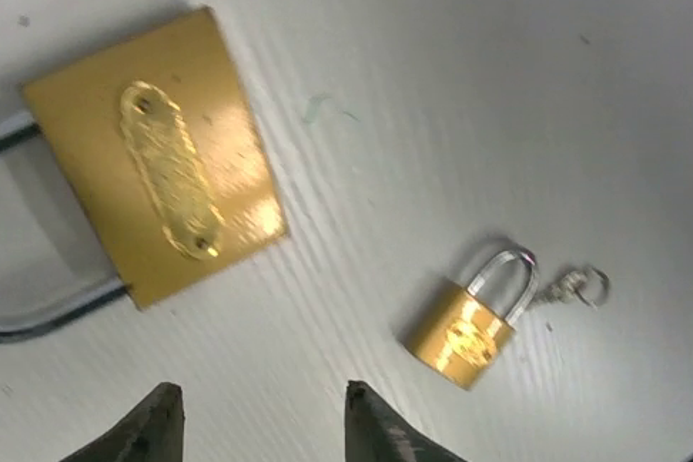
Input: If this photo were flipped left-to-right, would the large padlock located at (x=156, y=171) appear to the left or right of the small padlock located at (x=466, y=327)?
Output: right
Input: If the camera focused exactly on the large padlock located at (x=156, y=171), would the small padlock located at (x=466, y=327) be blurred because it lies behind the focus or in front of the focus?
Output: behind the focus
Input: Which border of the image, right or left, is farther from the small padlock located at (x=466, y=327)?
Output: left
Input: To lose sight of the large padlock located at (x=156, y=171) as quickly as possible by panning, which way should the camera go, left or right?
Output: right
